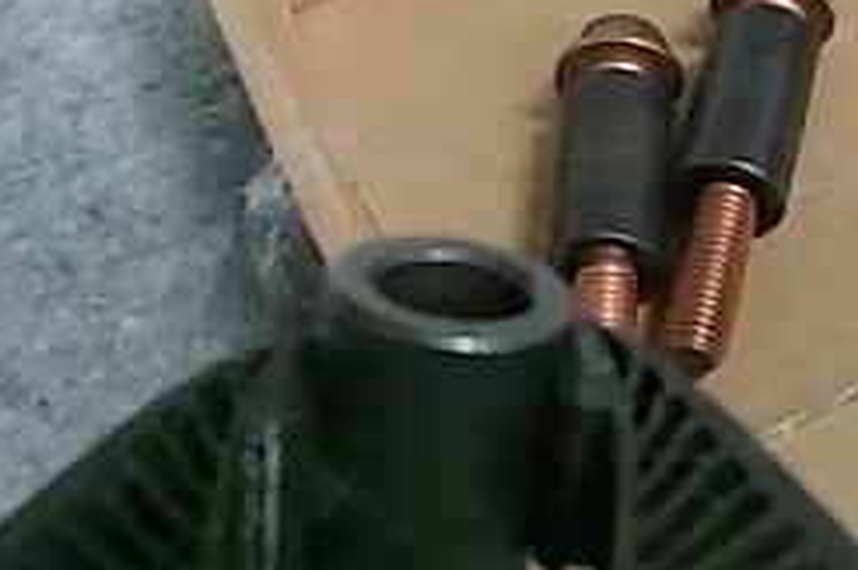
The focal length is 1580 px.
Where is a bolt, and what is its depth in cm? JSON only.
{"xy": [768, 1], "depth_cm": 25.6}
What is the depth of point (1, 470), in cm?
24.5
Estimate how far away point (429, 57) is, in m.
0.285
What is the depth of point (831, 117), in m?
0.253
